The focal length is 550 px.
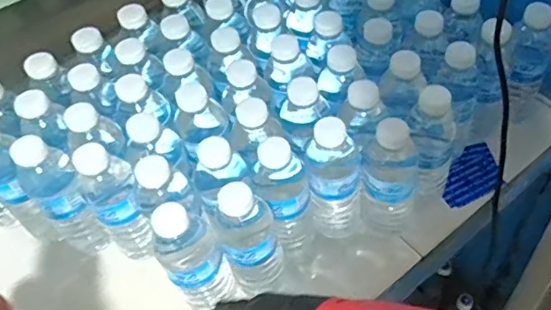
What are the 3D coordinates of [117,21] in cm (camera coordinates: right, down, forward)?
(-18.1, -15.3, 67.4)

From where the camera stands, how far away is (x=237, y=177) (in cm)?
57.5

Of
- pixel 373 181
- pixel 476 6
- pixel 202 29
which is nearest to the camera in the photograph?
pixel 373 181

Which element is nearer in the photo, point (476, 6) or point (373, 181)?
point (373, 181)

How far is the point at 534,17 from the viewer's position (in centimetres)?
59.5

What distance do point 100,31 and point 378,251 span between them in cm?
40.5

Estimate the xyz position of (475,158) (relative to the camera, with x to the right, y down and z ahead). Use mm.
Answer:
(260, 4, 699)

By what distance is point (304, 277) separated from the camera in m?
0.627

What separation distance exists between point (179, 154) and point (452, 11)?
1.158ft

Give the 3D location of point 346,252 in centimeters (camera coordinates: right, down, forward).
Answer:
(8.3, 11.4, 63.8)

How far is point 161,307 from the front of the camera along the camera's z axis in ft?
2.083

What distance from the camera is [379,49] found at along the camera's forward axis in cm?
62.6

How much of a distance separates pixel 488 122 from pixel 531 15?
0.140 metres

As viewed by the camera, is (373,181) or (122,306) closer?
(373,181)

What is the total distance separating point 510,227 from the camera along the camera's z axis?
3.027 feet

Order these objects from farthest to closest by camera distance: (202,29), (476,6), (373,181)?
1. (202,29)
2. (476,6)
3. (373,181)

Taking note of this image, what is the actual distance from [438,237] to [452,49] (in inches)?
8.59

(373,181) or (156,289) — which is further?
(156,289)

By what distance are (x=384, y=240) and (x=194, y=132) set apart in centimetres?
24.9

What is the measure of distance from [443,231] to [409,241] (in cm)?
4.7

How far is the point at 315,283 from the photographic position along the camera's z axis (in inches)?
24.67

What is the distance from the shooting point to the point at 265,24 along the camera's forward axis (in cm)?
64.8

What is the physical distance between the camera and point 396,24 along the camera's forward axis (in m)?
0.696
